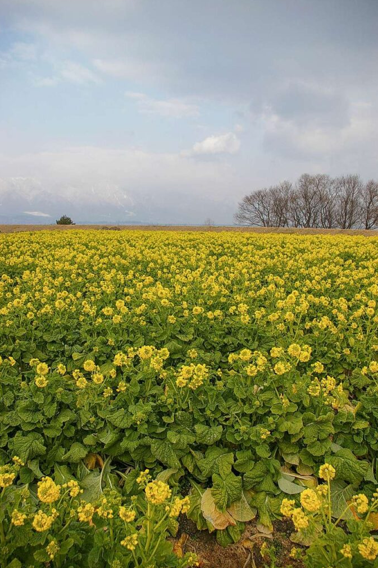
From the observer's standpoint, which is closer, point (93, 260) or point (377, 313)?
point (377, 313)

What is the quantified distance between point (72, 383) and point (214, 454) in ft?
5.81

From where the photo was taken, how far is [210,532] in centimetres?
289

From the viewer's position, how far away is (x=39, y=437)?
3.27 meters

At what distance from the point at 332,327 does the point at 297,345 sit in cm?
152

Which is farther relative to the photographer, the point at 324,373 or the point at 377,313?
the point at 377,313

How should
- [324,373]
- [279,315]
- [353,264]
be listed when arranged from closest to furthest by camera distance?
1. [324,373]
2. [279,315]
3. [353,264]

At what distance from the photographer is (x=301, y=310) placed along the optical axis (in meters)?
5.21

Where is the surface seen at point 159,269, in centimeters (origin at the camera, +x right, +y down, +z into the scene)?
(-79, -38, 946)

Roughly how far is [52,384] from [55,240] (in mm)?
12838

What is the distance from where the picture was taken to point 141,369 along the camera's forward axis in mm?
3965

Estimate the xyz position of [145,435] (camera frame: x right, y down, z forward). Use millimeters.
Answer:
(-407, 1407, 3291)

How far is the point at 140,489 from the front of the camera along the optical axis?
10.2 ft

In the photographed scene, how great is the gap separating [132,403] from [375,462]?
2.38 meters

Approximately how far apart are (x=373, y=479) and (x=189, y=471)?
1.60m

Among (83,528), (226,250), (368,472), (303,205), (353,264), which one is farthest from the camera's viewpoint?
(303,205)

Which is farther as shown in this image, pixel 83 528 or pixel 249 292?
pixel 249 292

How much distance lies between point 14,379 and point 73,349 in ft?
3.68

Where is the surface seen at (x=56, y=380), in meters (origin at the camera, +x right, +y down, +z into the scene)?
(-1.38, 1.00, 3.67)

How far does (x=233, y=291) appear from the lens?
7330 mm

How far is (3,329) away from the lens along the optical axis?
5182 mm

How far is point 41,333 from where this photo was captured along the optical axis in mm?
5287

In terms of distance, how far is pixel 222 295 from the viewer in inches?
263
